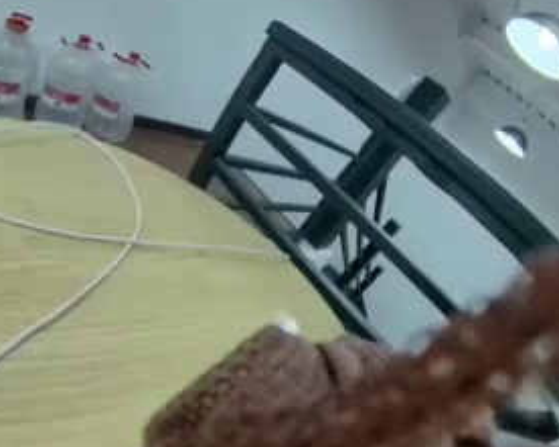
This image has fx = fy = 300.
Operator: Camera distance of point (325, 112)?
a. 2.56 m b. 11.40 m c. 5.40 m d. 1.21 m
Robot: a
Operator: Say which is more distant from the camera: point (163, 403) or point (327, 37).
a. point (327, 37) b. point (163, 403)
Robot: a
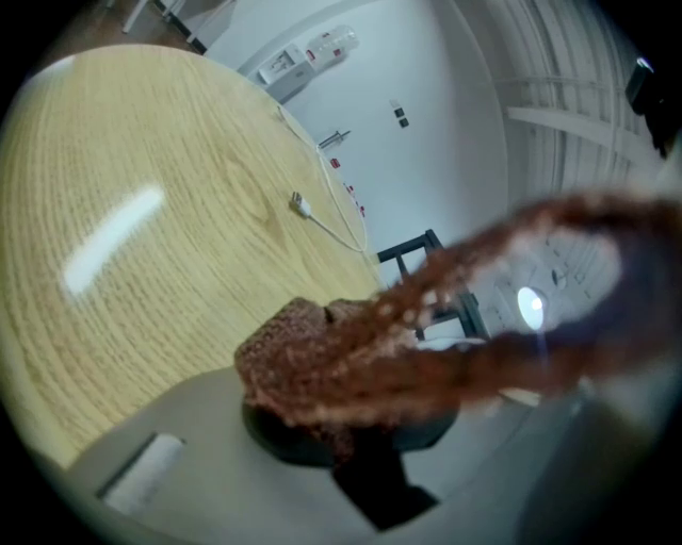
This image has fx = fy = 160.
Operator: Camera distance of point (341, 260)?
a. 0.31 m b. 0.21 m c. 0.45 m
Robot: b
Operator: Say which is more distant from the camera: point (218, 339) or point (475, 226).
a. point (475, 226) b. point (218, 339)
Robot: a
